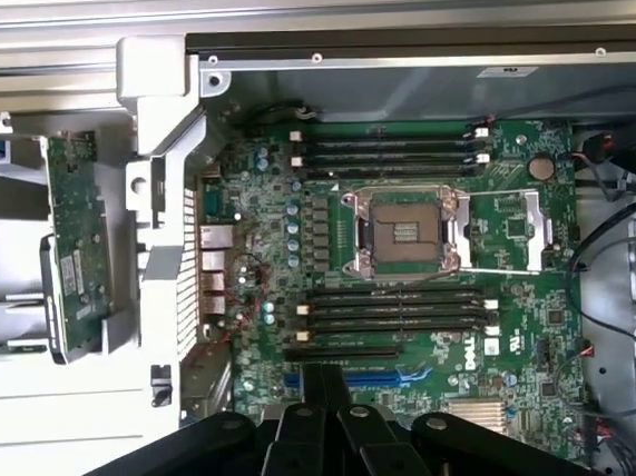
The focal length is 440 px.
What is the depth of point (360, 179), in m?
0.360
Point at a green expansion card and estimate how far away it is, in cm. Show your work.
Location: (74, 254)
Edges: (64, 137), (83, 353)
Apparent size = √((83 - 64)² + (353 - 137)²) = 217 px
Actual size ≈ 15.5 cm
Distance = focal length · actual size / apparent size = 440 · 15.5 / 217 = 31.4 cm
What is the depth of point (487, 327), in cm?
34.0
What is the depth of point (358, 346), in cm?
35.5
